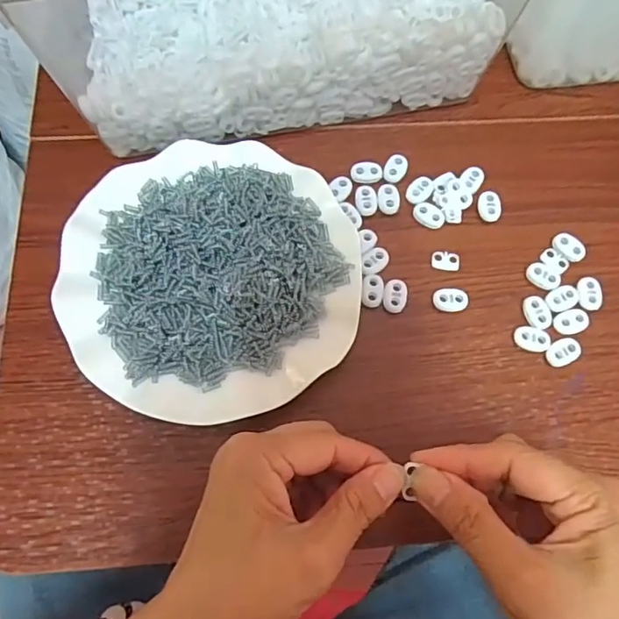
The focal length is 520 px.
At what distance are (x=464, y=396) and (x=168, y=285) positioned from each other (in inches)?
7.84

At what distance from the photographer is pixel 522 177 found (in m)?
0.380

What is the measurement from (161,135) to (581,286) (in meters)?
0.302

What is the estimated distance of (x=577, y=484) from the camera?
0.219m

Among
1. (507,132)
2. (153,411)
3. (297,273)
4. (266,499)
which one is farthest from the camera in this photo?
(507,132)

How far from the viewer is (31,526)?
298mm

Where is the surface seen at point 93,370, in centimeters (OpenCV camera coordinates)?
(-12.6, 3.5, 30.0)

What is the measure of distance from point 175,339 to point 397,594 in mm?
296

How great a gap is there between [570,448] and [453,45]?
26.6 centimetres

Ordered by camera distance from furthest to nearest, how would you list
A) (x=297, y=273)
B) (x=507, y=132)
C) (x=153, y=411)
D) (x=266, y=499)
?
1. (x=507, y=132)
2. (x=297, y=273)
3. (x=153, y=411)
4. (x=266, y=499)

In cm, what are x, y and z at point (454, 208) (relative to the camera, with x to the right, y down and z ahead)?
(10.2, -7.1, 36.1)

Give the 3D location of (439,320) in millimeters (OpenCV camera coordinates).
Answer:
(86, 7, 340)

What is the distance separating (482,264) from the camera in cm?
35.4

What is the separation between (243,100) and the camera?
1.127ft

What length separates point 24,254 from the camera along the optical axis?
35.0 cm

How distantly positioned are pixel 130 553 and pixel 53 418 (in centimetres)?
9.4

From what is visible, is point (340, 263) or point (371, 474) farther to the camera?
point (340, 263)

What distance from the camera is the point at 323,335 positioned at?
0.316 metres

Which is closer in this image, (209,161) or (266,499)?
(266,499)

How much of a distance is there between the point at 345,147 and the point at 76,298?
217mm

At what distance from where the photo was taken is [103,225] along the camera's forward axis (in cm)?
33.6

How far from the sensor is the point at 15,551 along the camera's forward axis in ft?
0.956

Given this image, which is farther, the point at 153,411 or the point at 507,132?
the point at 507,132
